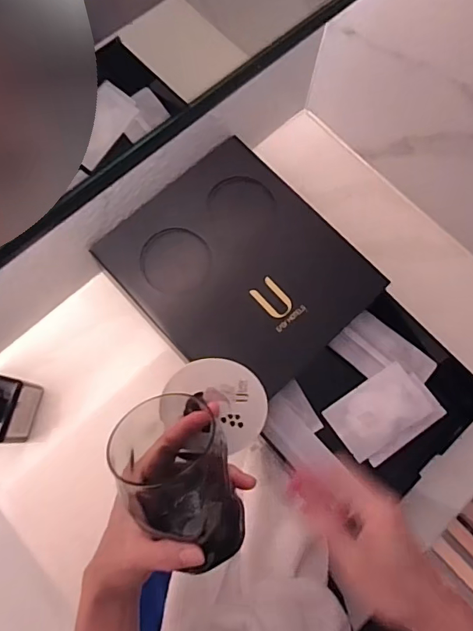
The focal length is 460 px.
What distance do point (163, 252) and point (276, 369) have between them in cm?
18.5

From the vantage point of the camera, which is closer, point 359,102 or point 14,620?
point 359,102

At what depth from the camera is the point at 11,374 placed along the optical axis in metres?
0.538

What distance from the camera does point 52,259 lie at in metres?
0.485

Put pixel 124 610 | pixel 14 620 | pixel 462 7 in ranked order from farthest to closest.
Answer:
pixel 14 620, pixel 462 7, pixel 124 610

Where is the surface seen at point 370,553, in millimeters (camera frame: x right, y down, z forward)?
(94, 168, 326)

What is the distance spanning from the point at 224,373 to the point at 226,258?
20.0cm

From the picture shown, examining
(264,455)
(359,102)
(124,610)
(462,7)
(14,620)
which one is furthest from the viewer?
(14,620)

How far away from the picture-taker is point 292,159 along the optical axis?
637 millimetres

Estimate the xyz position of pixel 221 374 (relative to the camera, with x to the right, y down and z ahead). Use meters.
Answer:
(-0.012, 0.046, 0.358)

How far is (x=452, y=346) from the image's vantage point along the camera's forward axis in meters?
0.623

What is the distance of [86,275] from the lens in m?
0.571

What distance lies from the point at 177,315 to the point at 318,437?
8.33 inches

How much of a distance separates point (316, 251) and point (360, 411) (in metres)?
0.189

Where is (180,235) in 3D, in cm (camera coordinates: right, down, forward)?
(-6.4, -9.2, 51.7)

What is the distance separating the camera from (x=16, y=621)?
2.073 feet

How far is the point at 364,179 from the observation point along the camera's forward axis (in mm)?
636

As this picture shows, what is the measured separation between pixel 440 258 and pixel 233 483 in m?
0.436

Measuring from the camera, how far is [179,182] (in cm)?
52.9

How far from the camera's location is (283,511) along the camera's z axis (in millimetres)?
485

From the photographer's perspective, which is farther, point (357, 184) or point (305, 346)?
point (357, 184)

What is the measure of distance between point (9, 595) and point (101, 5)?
996mm

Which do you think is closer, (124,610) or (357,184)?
(124,610)
